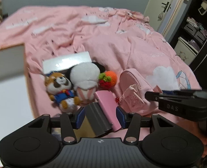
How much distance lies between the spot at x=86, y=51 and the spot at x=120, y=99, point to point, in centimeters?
21.6 centimeters or so.
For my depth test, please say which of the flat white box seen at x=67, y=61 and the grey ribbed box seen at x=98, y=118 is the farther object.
That would be the flat white box.
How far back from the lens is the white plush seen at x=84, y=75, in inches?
Maybe 10.6 inches.
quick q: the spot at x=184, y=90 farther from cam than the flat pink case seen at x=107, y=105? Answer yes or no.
no
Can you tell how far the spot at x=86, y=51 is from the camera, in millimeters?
368 millimeters from the camera.
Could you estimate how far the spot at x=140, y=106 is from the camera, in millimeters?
I'd estimate 223 millimeters.
